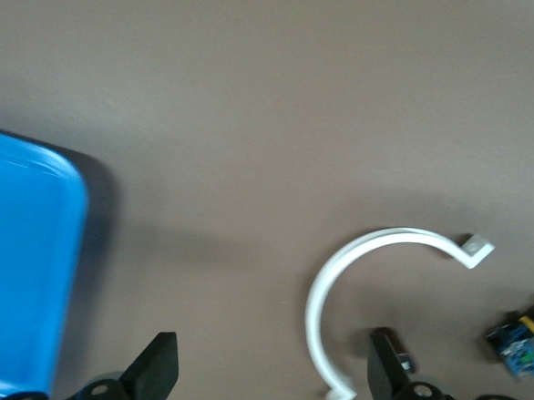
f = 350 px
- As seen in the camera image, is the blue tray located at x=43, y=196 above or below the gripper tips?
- above
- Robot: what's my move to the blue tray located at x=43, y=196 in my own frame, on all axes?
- 0.205m left, 0.073m up, 0.141m forward
